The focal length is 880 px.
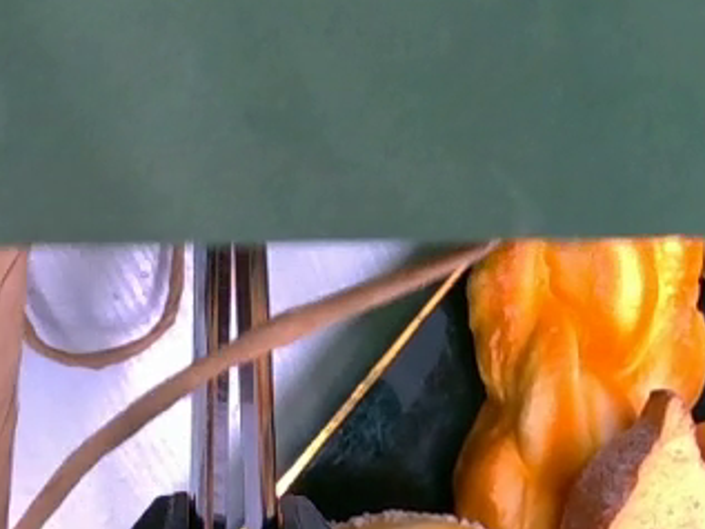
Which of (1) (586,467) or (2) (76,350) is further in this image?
(1) (586,467)

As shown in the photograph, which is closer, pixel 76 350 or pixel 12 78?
pixel 12 78

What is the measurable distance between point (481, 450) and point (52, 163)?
15.0 cm

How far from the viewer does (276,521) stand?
126 mm

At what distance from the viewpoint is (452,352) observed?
248mm

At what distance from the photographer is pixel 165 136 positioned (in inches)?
5.52

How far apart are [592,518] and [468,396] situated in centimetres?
5.2

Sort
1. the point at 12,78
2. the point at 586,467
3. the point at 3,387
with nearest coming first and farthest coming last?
the point at 12,78, the point at 3,387, the point at 586,467

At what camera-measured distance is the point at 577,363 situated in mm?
236

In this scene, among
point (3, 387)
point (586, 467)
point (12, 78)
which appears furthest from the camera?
point (586, 467)

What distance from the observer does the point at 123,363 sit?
214 mm

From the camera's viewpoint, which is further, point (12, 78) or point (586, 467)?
point (586, 467)

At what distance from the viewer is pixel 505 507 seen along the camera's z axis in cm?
23.4

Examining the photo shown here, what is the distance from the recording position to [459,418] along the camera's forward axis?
251 millimetres

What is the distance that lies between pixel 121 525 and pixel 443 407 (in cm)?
9.5

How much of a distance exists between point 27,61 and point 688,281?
189mm

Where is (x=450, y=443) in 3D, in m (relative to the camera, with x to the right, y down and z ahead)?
(0.028, 0.051, 0.250)

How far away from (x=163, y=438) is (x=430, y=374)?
7.6 cm

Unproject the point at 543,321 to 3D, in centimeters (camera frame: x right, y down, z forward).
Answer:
(4.9, 1.5, 23.6)

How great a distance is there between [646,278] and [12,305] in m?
0.163

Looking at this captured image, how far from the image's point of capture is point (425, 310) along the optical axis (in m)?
0.240

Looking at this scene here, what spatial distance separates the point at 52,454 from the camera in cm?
20.8

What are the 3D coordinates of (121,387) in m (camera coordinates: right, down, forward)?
(-0.058, 0.031, 0.214)
